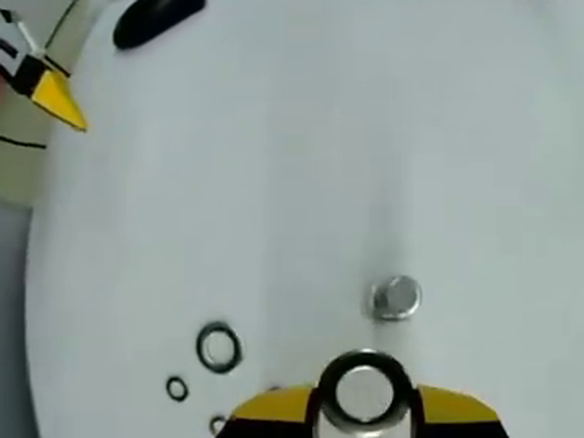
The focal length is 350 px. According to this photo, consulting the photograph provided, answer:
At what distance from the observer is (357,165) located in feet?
0.780

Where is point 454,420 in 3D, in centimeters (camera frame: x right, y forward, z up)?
(4.1, 7.3, -5.4)

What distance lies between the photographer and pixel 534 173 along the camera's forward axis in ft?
0.711

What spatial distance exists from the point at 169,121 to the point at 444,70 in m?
0.234

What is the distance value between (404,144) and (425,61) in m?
0.088

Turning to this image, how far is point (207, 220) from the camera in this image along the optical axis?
0.799 ft

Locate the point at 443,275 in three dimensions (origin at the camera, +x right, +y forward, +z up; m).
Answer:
(0.098, 0.208, -0.037)

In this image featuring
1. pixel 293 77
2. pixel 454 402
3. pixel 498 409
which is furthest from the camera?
pixel 293 77

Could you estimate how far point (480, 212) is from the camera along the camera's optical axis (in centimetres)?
21.5

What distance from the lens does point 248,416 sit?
80mm

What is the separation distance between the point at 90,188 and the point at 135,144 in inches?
2.26

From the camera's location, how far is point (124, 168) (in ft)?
0.882

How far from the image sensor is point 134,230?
25.1 cm

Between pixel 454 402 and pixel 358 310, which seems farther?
pixel 358 310

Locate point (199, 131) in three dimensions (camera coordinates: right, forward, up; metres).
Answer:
(-0.076, 0.266, 0.070)

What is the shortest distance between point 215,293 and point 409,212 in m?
0.142

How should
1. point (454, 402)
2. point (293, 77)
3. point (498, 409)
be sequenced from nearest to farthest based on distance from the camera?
1. point (454, 402)
2. point (498, 409)
3. point (293, 77)

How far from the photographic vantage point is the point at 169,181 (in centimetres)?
25.7

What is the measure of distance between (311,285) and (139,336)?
5.31 inches

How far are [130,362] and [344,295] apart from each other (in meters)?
0.167

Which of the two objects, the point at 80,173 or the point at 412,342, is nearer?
the point at 412,342

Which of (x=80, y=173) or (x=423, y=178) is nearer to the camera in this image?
(x=423, y=178)

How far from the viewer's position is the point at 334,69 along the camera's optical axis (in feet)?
0.866
